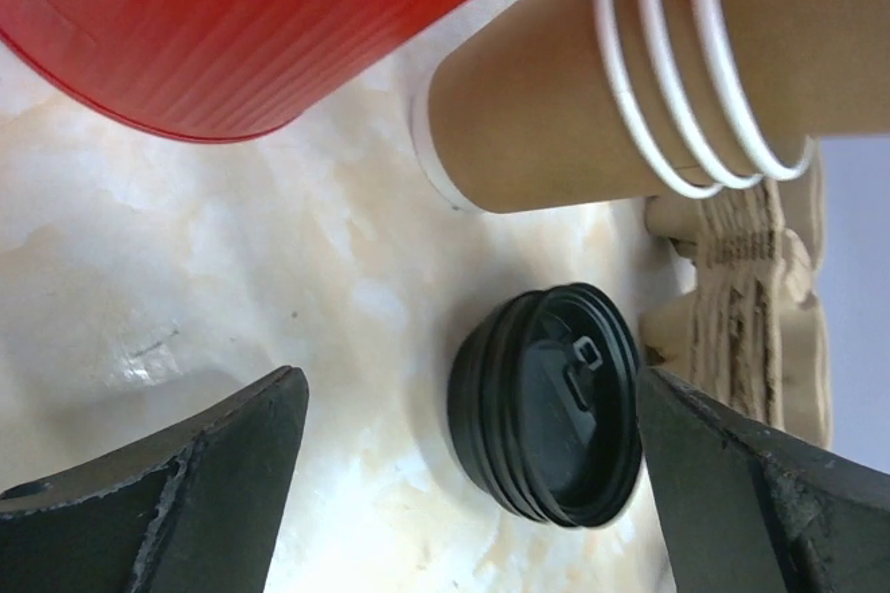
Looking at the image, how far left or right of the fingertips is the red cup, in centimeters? Left by 5.5 cm
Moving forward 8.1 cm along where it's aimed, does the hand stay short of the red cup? No
